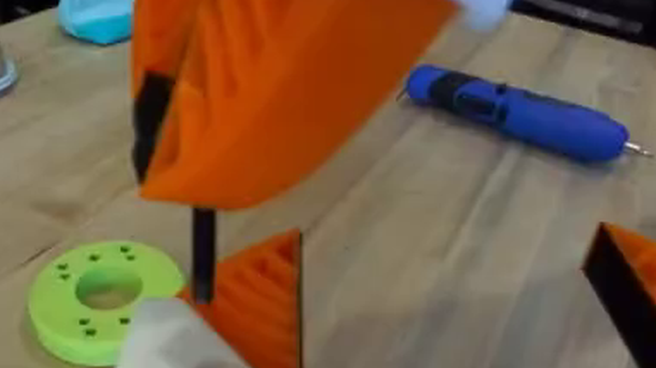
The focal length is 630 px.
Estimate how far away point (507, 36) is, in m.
0.808
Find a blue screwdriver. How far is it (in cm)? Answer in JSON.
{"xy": [565, 128], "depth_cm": 55.1}
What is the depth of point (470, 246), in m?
0.458
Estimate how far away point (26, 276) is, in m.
0.392
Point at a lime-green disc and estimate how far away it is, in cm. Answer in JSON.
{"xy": [90, 289], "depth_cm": 37.7}
